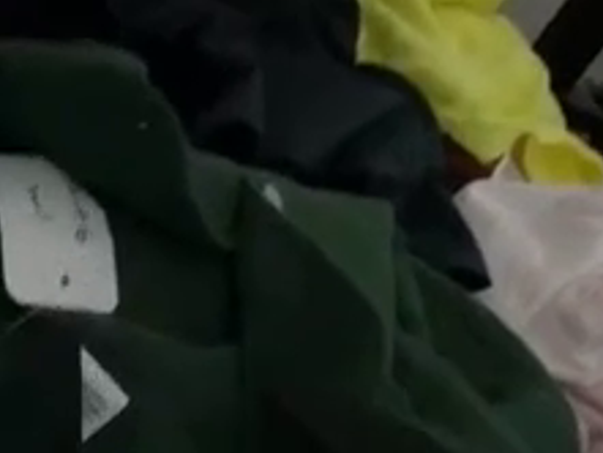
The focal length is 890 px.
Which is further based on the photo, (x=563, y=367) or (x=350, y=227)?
(x=563, y=367)

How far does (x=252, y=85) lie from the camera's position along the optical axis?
376mm

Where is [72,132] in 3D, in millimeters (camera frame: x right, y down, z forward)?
(-61, -25, 231)

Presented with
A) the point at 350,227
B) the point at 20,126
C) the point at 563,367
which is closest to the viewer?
the point at 20,126

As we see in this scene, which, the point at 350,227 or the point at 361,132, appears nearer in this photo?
the point at 350,227

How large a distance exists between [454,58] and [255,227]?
347 millimetres

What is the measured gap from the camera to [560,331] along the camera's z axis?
0.428 m

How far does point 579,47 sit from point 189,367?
1.989 ft

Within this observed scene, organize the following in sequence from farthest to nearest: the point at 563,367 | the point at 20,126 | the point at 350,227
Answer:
the point at 563,367, the point at 350,227, the point at 20,126

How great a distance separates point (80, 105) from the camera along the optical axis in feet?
0.743

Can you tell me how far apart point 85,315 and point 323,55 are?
297 millimetres

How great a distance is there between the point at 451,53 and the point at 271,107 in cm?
18.7

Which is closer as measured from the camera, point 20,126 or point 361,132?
point 20,126

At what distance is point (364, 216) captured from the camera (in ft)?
1.009

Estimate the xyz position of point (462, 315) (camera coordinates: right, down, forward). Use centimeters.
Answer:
(5.6, 3.3, 34.8)

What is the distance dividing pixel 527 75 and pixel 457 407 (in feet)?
1.190

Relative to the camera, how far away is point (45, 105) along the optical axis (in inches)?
8.90

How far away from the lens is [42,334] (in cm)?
21.0

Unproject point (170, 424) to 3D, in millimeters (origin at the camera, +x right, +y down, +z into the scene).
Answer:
(-33, 50, 220)

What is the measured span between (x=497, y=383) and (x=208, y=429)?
0.142 m

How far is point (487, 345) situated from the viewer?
1.132 ft

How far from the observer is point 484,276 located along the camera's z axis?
1.387 feet

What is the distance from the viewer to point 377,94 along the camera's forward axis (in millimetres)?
467
